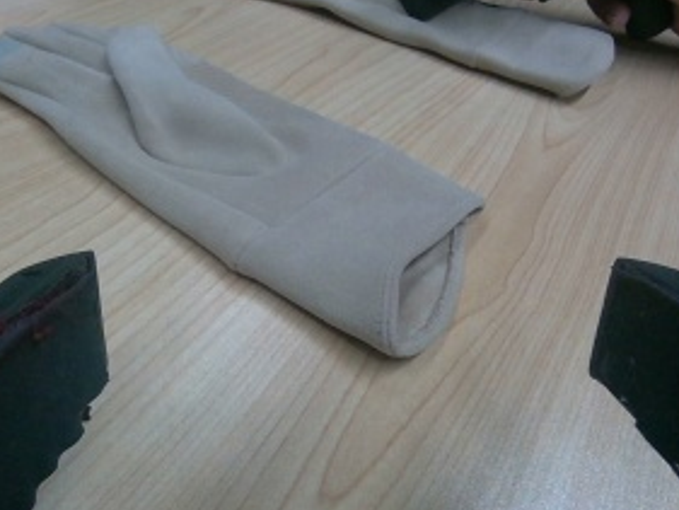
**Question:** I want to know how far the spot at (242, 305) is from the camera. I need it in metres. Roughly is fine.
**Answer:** 0.16 metres.

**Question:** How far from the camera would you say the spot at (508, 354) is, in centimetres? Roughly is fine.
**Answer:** 16 centimetres.

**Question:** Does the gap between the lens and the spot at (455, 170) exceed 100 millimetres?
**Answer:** Yes.

